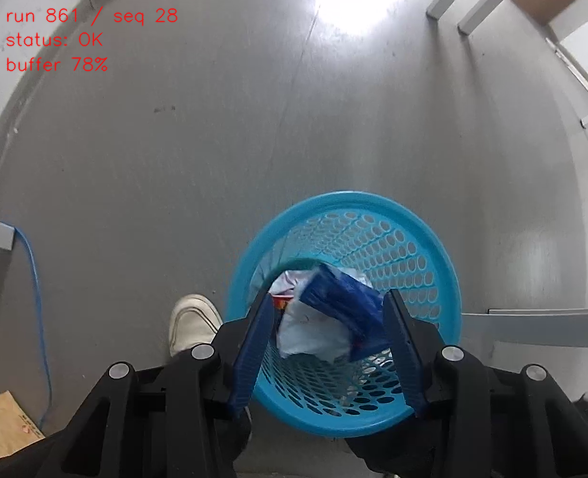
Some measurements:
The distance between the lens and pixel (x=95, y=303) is 439 millimetres.
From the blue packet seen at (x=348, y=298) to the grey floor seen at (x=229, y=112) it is 428 millimetres.
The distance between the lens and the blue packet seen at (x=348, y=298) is 366 millimetres.
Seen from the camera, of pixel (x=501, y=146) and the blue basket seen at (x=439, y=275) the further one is pixel (x=501, y=146).
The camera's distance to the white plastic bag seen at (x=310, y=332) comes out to 392 millimetres.
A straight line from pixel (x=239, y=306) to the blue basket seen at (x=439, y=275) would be 227 millimetres long.
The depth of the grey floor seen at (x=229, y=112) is 546 millimetres.
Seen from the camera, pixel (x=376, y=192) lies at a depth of 575 millimetres.
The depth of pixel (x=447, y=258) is 302 millimetres.
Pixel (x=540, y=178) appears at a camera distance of 711 millimetres.
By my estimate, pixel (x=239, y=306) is 264 millimetres from the camera.
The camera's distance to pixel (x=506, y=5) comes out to 1000 millimetres.
